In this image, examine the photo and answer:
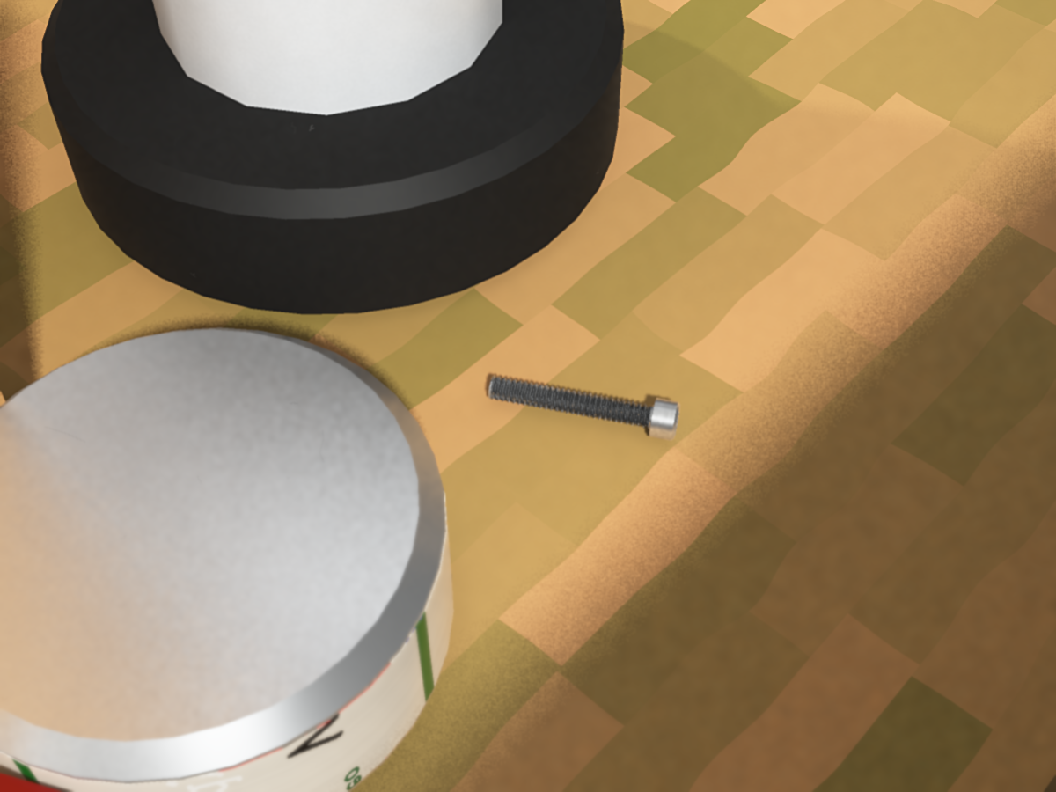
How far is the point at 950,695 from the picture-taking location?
0.230 m

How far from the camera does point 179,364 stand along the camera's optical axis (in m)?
0.231

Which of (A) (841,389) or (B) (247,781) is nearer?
(B) (247,781)

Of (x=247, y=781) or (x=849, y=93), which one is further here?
(x=849, y=93)

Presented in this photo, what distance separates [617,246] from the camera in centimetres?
29.9

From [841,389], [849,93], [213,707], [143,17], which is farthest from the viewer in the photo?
[849,93]

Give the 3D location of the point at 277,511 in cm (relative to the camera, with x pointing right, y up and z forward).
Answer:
(-3.9, -1.8, 21.2)

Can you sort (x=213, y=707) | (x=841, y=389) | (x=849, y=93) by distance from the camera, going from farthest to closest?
(x=849, y=93), (x=841, y=389), (x=213, y=707)

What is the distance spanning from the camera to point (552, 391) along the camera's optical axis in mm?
266

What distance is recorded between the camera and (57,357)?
0.279 metres

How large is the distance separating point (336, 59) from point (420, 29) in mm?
18

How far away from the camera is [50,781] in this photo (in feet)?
0.633

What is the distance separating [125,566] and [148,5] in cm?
14.6

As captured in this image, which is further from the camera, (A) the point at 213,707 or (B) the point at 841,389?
(B) the point at 841,389

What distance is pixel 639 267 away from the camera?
0.968ft

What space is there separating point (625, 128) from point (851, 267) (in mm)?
66

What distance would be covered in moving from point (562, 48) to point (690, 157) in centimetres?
4.7

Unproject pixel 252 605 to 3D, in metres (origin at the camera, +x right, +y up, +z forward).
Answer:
(-0.041, -0.031, 0.202)

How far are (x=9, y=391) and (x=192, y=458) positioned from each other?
0.246ft

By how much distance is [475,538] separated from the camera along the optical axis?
0.251 meters

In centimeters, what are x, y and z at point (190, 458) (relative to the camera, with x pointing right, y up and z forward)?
(-5.5, -1.0, 21.9)

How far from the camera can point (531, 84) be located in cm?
27.9

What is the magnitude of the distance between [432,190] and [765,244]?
0.080m
